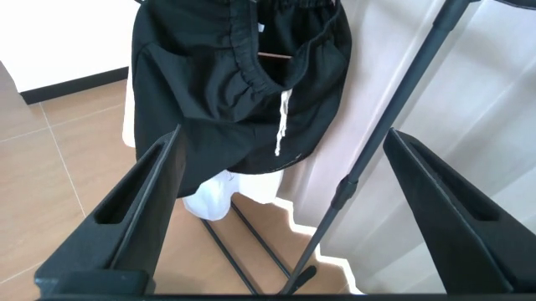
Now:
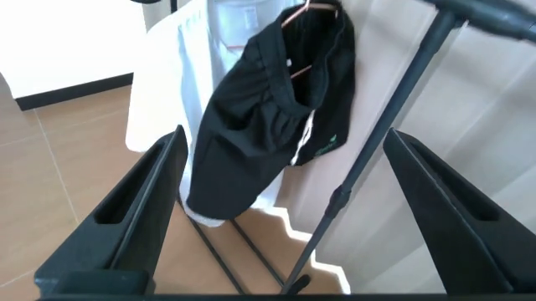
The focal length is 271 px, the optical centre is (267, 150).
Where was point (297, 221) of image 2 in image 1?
[300, 214]
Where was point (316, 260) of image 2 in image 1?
[321, 253]
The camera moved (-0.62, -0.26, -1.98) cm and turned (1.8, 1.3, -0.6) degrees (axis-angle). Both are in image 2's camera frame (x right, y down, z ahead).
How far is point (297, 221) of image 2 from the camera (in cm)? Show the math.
Same point in image 1: (300, 214)
Lens distortion: small
With the camera's turn undone = (300, 214) rotated by (-1.8, -1.3, 0.6) degrees = (293, 223)
Parallax in x = 293 - 297 = -4 px, too small to triangulate
Depth ≈ 122.0 cm
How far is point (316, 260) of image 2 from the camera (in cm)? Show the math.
Same point in image 1: (321, 253)
Lens distortion: small
With the camera's turn undone = (321, 253) rotated by (-1.8, -1.3, 0.6) degrees = (314, 263)
Parallax in y = 263 - 260 = 3 px, too small to triangulate
Depth ≈ 128.0 cm
